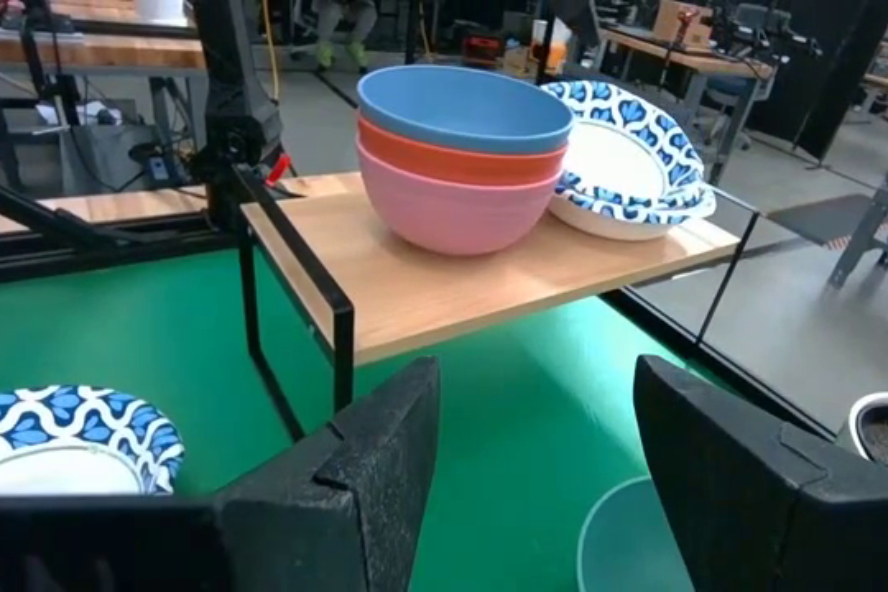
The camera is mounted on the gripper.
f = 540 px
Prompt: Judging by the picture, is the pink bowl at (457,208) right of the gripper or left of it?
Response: left

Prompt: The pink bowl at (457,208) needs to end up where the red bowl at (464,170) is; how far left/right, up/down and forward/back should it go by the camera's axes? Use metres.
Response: right: 0.005 m, up: 0.020 m, back: 0.015 m

